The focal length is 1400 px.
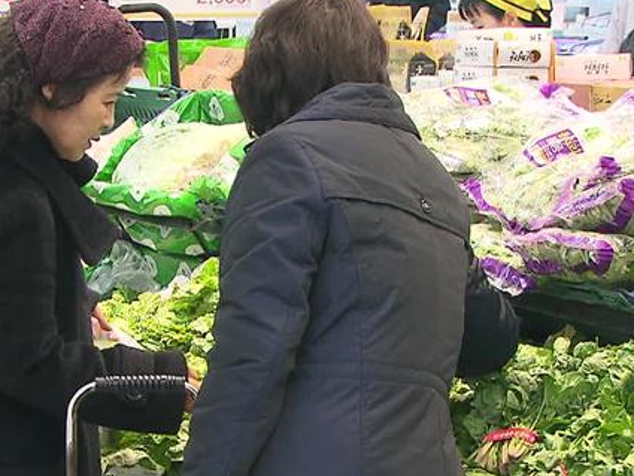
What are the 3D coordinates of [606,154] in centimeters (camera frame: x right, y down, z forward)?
(74, -21, 366)

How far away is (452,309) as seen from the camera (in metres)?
2.60

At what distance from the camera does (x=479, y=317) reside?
9.89 feet

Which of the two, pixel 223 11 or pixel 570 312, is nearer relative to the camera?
pixel 570 312

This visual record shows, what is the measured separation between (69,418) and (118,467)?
837 mm

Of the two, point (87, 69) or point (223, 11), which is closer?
point (87, 69)

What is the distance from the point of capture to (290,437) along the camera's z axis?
7.95 feet

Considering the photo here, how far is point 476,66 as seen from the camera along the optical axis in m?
5.63

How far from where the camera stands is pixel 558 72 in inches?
232

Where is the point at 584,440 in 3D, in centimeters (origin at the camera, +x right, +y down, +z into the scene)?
(56, 43, 297)

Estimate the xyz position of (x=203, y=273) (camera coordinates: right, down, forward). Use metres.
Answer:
(-0.34, 0.11, 4.24)

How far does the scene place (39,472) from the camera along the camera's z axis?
2.96m

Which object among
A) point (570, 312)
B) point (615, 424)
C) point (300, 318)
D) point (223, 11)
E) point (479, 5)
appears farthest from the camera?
point (223, 11)

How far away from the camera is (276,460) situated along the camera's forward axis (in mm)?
2429

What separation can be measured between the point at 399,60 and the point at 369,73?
362cm

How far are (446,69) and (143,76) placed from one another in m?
1.89

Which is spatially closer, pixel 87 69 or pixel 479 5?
pixel 87 69

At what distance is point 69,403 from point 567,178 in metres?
1.48

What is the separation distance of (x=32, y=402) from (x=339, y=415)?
0.73 metres

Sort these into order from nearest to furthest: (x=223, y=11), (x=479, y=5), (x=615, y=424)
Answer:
(x=615, y=424)
(x=479, y=5)
(x=223, y=11)

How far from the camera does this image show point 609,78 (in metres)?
5.95

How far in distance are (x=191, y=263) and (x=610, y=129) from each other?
1.38 metres

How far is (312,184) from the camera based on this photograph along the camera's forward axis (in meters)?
2.44
